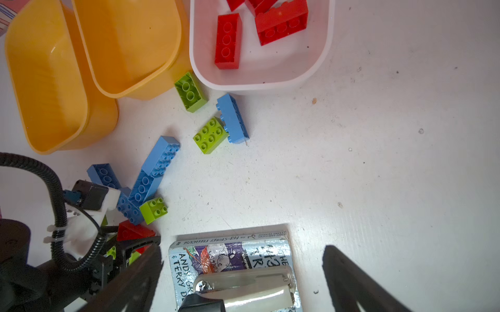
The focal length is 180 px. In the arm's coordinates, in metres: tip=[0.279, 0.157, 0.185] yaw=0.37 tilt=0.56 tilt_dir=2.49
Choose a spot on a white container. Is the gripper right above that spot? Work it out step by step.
White container: at (260, 86)
Going straight down, the gripper lands at: (274, 191)
Gap right in the picture ≈ -0.009 m
Gap up in the picture ≈ 0.123 m
Picture right, in the arm's axes = (cos(yaw), sin(yaw)) = (cos(0.37), sin(0.37)) = (0.932, 0.362)
Picture up, in the arm's axes = (-sin(yaw), cos(yaw)) = (-0.362, 0.932)
Move = gap right × picture right + gap up × picture up = -0.009 × (0.932, 0.362) + 0.123 × (-0.362, 0.932) = (-0.053, 0.111) m
Goal = tip + move = (0.279, 0.157) + (-0.053, 0.111) = (0.226, 0.268) m
Length of the move = √((-0.053)² + 0.111²) = 0.123 m
Lined up (within 0.02 m)? 0.123 ≥ 0.02, so no
